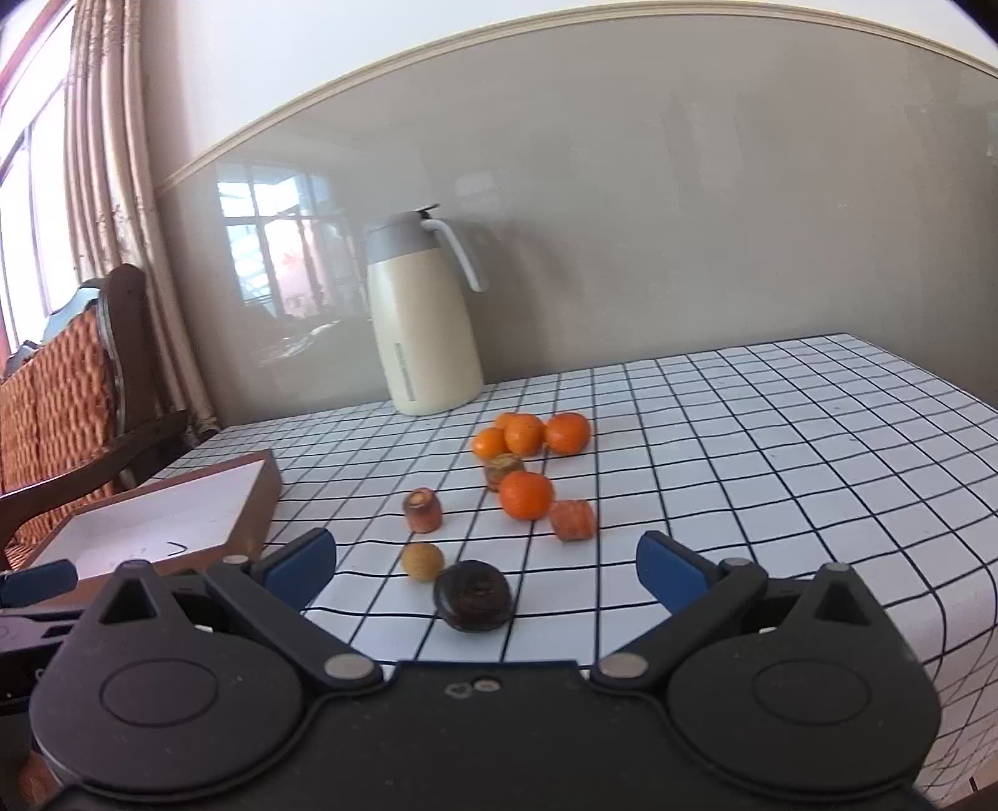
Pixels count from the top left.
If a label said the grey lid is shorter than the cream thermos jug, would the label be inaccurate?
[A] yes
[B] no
[B]
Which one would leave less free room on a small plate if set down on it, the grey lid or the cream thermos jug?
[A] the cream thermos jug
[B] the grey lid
[A]
